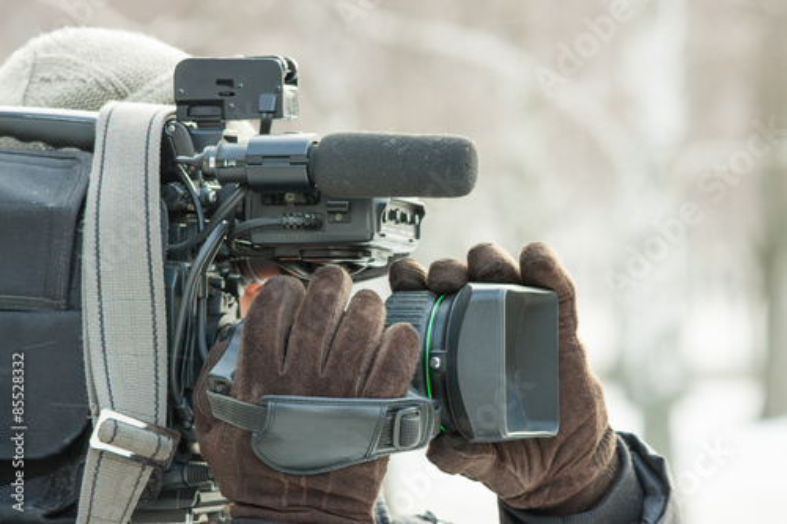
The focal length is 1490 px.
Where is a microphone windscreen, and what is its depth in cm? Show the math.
Position in the image: (394, 166)
Opposite edges: (309, 164), (477, 166)
Size in the image = √((477 - 309)² + (166 - 164)²) = 168 px
Physical size ≈ 9.8 cm
Distance = focal length × physical size / size in the image = 1490 × 9.8 / 168 = 86.9 cm
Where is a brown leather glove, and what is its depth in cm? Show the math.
Position in the image: (580, 392)
Opposite edges: (479, 244), (570, 512)
Size in the image = √((570 - 479)² + (512 - 244)²) = 283 px
Physical size ≈ 18.6 cm
Distance = focal length × physical size / size in the image = 1490 × 18.6 / 283 = 97.9 cm
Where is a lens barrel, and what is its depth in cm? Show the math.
Position in the image: (487, 357)
Opposite edges: (428, 291), (551, 435)
Size in the image = √((551 - 428)² + (435 - 291)²) = 189 px
Physical size ≈ 11.5 cm
Distance = focal length × physical size / size in the image = 1490 × 11.5 / 189 = 90.7 cm
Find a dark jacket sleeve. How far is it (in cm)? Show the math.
Position in the image: (624, 496)
Opposite edges: (502, 523), (668, 479)
Size in the image = √((668 - 502)² + (523 - 479)²) = 172 px
Physical size ≈ 12.0 cm
Distance = focal length × physical size / size in the image = 1490 × 12.0 / 172 = 104.0 cm
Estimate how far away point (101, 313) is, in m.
0.902
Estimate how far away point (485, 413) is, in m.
0.903
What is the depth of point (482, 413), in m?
0.903
